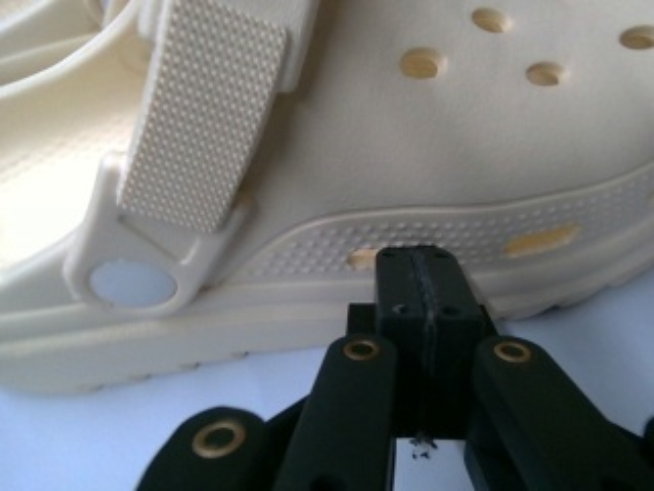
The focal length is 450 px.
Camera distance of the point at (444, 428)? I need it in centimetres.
7.8 cm
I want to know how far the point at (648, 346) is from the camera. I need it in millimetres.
115 mm
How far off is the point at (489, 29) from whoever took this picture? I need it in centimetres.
9.2 cm
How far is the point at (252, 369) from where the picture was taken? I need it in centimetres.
13.9 cm
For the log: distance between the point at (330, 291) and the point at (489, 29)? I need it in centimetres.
6.5 cm
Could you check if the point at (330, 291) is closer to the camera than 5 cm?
nope
